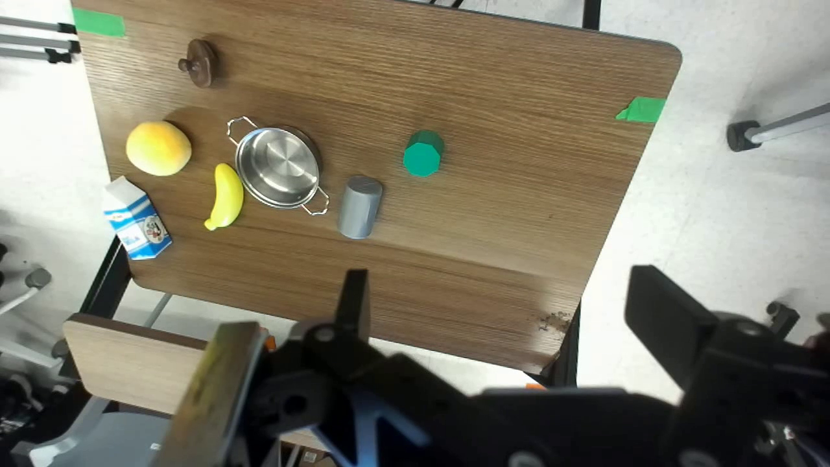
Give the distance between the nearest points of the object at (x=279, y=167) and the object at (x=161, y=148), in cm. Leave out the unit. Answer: 5.2
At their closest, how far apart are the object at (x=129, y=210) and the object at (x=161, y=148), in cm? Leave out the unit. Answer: 6.8
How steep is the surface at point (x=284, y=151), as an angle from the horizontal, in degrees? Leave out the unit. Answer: 3
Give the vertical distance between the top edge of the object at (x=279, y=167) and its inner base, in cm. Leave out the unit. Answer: 1.3
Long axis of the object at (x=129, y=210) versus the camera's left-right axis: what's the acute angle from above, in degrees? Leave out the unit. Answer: 76
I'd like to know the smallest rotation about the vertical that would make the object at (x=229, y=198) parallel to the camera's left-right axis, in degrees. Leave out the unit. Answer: 71
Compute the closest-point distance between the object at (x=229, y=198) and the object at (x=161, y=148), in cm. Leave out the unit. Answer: 3.0
